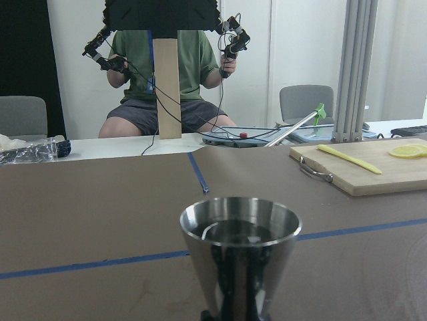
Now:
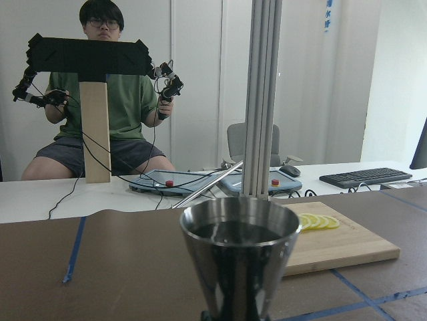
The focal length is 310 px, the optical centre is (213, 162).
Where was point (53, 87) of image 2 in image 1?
[115, 52]
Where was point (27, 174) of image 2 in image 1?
[102, 132]
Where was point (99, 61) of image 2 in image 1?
[171, 17]
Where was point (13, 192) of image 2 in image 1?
[98, 146]
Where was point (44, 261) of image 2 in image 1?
[175, 180]
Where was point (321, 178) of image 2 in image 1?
[393, 132]
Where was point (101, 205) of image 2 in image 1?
hidden
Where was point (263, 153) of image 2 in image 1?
[360, 89]
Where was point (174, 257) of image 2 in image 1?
[293, 177]
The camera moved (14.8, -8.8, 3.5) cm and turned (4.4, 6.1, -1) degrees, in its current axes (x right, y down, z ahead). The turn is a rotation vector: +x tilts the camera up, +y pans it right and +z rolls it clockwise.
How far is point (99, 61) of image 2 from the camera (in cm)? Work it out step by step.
Same point in image 1: (171, 17)
Lens distortion: small
Corrected for the turn = (171, 17) rotated by (-4.4, -6.1, 1) degrees = (141, 42)
Disparity in x = 141 - 99 = 42 px
Pixels from centre = 141 - 213 = -72 px
Depth = (focal length × move right - pixels from centre × move ahead) / disparity = (310 × 14.8 - (-72) × 3.5) / 42 = (4588 - (-252)) / 42 = 4840 / 42 = 115.2 cm
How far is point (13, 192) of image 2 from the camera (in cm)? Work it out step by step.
Same point in image 1: (98, 146)
Lens distortion: small
Corrected for the turn = (98, 146) rotated by (-4.4, -6.1, 1) degrees = (59, 167)
Disparity in x = 59 - 13 = 46 px
Pixels from centre = 59 - 213 = -154 px
Depth = (focal length × move right - pixels from centre × move ahead) / disparity = (310 × 14.8 - (-154) × 3.5) / 46 = (4588 - (-539)) / 46 = 5127 / 46 = 111.5 cm
